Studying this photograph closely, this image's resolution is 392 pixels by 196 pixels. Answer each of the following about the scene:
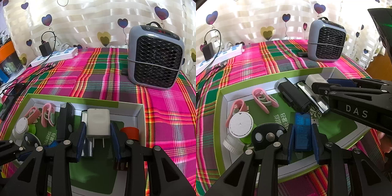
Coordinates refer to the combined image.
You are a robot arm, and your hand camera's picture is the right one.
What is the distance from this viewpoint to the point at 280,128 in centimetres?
10.4

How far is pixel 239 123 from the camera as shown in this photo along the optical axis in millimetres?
91

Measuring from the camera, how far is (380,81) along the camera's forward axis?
0.095m

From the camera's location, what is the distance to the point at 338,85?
0.351 ft

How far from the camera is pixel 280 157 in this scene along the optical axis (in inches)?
2.54

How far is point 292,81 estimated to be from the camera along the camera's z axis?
17.0 cm

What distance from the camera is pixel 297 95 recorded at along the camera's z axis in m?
0.133

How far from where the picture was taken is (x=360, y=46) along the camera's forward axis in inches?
22.28

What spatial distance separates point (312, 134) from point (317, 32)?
22.8cm

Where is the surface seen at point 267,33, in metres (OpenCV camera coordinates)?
(-0.132, -0.297, 0.345)

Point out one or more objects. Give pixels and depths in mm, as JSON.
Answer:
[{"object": "pink clips", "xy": [264, 99], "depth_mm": 139}, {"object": "silver bar", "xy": [312, 96], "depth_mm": 156}, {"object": "black disc", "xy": [268, 135], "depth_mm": 94}, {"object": "blue USB stick", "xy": [302, 129], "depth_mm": 111}, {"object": "white round cap", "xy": [241, 124], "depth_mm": 92}, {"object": "green-rimmed box", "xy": [274, 76], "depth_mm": 151}]

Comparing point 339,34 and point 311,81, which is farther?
point 339,34

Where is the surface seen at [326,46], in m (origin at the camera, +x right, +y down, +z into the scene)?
(0.085, -0.142, 0.214)

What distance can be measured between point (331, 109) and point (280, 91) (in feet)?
0.301

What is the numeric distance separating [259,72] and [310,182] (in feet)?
0.773

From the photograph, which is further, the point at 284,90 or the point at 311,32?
the point at 311,32

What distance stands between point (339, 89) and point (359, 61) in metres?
0.872

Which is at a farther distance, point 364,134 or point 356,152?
point 364,134
